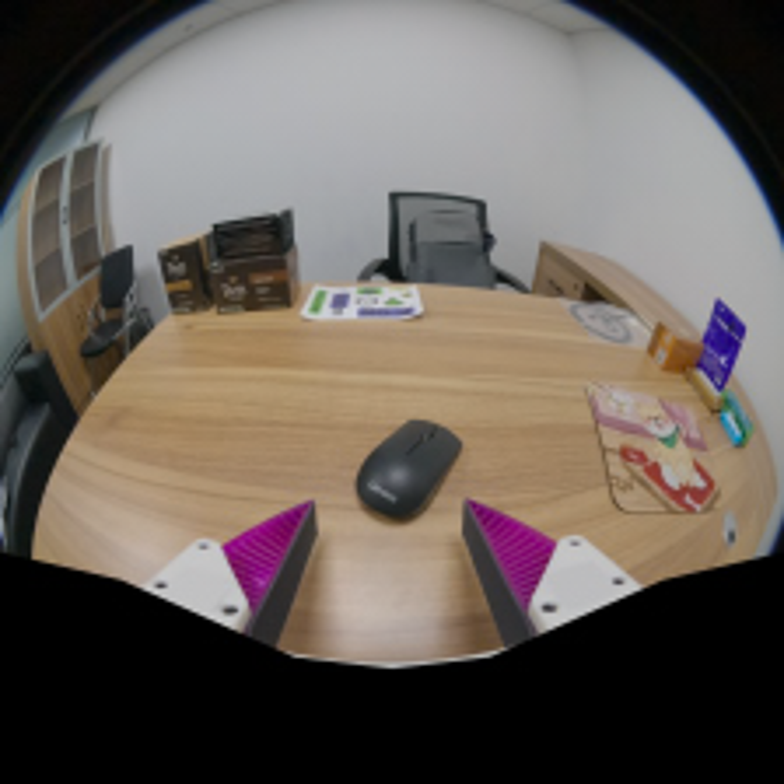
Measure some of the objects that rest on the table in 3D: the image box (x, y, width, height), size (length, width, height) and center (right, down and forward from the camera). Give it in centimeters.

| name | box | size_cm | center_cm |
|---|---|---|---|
| black computer mouse | [357, 420, 105, 98] | [9.5, 5.5, 3.1] | [1.6, 6.3, 24.6] |

